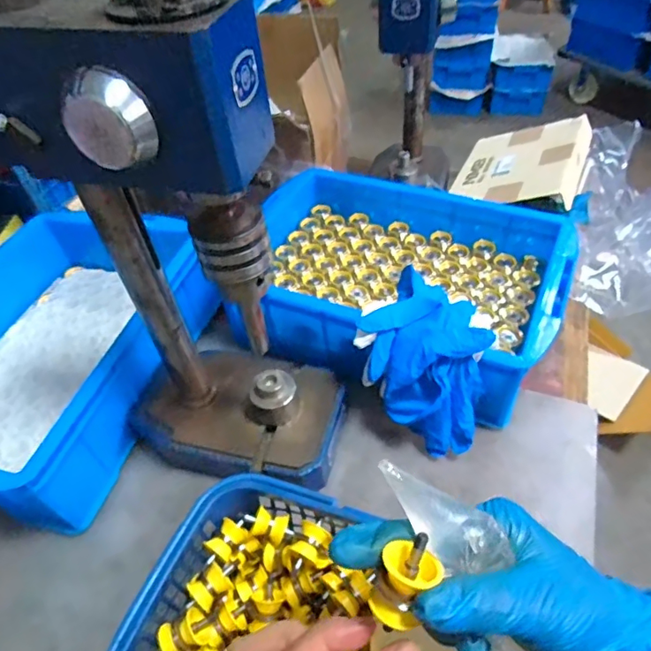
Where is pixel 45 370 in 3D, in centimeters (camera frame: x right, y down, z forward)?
(-30.8, 5.1, 55.4)

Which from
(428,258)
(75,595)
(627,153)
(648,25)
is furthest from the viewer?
(648,25)

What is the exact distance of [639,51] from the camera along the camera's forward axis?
1.794 meters

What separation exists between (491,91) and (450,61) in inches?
8.32

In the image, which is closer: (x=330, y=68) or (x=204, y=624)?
(x=204, y=624)

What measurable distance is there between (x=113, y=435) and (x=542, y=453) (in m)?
0.422

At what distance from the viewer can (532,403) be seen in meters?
0.515

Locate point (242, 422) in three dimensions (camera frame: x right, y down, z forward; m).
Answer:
(-0.079, 0.094, 0.473)

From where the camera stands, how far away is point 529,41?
198.5 cm

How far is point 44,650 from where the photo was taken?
1.300 feet

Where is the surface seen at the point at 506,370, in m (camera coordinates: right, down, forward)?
(0.160, 0.040, 0.429)

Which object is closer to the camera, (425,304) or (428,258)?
(425,304)

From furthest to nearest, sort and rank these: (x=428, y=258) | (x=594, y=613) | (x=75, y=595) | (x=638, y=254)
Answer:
(x=638, y=254), (x=428, y=258), (x=75, y=595), (x=594, y=613)

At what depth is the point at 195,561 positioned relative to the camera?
35.1cm

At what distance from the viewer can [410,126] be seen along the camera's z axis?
0.768 meters

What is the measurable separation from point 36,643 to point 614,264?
75.5cm

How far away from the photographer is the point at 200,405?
0.486 metres

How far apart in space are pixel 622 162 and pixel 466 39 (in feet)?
4.525

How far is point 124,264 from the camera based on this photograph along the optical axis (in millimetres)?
368

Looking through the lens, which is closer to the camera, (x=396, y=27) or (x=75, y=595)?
(x=75, y=595)

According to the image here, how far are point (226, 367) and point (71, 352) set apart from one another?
0.648 ft

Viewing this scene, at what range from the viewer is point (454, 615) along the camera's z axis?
17.7 centimetres

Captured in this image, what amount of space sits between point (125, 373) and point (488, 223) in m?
0.445
